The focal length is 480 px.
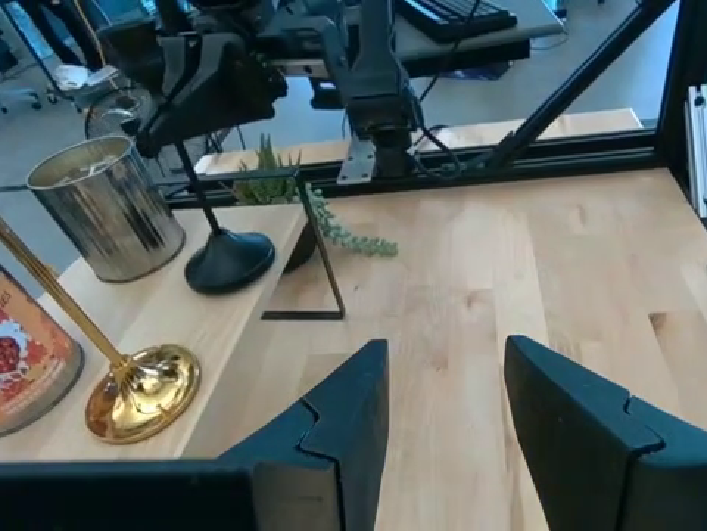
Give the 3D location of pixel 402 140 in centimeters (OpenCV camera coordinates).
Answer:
(6.9, -17.2, 65.6)

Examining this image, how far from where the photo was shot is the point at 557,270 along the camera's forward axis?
498mm

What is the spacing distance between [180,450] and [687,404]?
37.1 centimetres

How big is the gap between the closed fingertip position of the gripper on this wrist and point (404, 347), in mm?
369

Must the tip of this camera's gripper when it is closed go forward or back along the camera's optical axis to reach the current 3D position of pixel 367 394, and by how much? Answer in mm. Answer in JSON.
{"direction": "back", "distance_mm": 32}

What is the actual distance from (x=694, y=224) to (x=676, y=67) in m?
0.184

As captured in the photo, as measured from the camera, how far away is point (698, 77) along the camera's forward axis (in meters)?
0.512

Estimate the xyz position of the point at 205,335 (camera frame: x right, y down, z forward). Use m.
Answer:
(-0.098, 0.047, 0.328)

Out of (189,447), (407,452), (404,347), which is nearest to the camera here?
(189,447)

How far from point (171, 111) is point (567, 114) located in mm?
638

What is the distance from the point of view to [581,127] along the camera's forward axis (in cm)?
68.7

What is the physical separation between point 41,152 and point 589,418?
4328 millimetres

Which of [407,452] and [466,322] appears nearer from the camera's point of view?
[407,452]

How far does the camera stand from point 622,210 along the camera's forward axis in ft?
1.797

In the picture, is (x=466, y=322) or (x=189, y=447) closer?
(x=189, y=447)

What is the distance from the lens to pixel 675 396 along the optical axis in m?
0.362

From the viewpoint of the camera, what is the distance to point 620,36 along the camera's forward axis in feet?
1.675

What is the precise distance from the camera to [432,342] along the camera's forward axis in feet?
1.526

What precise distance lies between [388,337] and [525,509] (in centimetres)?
20.6

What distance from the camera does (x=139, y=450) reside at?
0.270 m

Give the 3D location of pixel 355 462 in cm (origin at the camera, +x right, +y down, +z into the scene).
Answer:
(0.0, 2.8, 6.7)

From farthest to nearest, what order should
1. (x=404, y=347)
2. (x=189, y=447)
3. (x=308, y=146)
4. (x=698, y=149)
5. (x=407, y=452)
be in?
(x=308, y=146), (x=698, y=149), (x=404, y=347), (x=407, y=452), (x=189, y=447)

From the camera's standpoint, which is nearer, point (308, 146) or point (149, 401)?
point (149, 401)

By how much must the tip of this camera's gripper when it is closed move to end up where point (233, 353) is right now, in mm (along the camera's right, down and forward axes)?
(-96, 36, 205)

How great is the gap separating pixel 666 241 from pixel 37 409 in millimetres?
579

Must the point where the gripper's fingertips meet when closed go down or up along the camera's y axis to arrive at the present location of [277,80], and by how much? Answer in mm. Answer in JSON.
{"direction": "up", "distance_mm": 146}

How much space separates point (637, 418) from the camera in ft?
0.208
